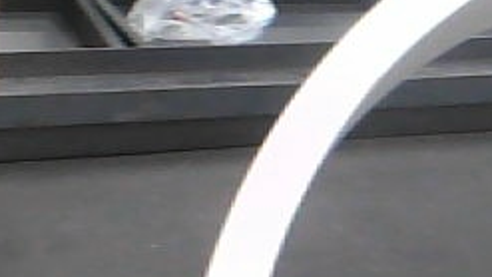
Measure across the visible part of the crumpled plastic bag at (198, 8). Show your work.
True span ≈ 27.7 cm
Endpoints: (132, 8), (275, 8)
Apparent span = 275 − 132 = 143 px
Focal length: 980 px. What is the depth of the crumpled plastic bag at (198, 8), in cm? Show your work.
Depth = focal length × true span ÷ apparent span = 980 × 27.7 ÷ 143 = 189.8 cm
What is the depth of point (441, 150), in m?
1.167
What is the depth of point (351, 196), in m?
1.027
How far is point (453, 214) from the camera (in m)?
1.005
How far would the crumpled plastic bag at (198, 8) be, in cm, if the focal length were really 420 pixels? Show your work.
Depth = focal length × true span ÷ apparent span = 420 × 27.7 ÷ 143 = 81.4 cm
